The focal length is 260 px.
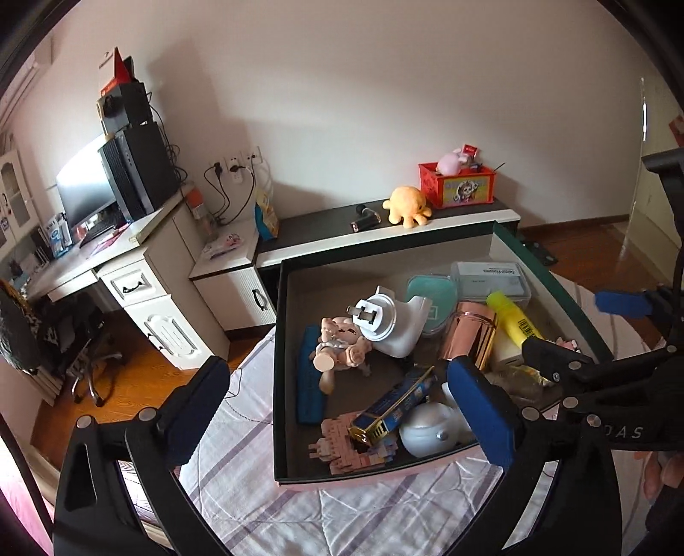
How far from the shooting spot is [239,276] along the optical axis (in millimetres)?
992

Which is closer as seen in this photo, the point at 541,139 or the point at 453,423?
the point at 453,423

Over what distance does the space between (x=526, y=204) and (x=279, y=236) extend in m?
1.513

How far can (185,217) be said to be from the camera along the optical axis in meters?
0.996

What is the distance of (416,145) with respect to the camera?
110.1 centimetres

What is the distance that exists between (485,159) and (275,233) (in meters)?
1.164

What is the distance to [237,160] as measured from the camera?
1.062m

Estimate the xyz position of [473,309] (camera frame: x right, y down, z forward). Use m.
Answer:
(0.111, 0.022, 0.191)

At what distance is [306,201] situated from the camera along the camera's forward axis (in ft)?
4.045

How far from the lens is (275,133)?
1013 millimetres

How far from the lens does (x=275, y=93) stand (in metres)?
0.898

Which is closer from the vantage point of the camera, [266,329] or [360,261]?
[360,261]

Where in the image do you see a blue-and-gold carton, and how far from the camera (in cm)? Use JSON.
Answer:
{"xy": [393, 411], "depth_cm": 16.0}

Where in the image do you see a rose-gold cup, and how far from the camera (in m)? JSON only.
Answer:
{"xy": [470, 334], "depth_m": 0.187}

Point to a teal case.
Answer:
(432, 295)

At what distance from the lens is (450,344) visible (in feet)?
0.631

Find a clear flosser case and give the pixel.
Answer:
(492, 278)

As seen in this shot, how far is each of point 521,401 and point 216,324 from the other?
3.976 feet

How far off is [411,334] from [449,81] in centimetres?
130.3

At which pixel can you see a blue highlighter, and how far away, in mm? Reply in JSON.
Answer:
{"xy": [309, 385], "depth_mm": 219}

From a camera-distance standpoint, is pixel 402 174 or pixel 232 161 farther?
pixel 402 174

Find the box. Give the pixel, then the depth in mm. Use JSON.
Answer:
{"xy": [280, 368], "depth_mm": 198}

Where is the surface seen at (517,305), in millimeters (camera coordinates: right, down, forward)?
(191, 24, 230)
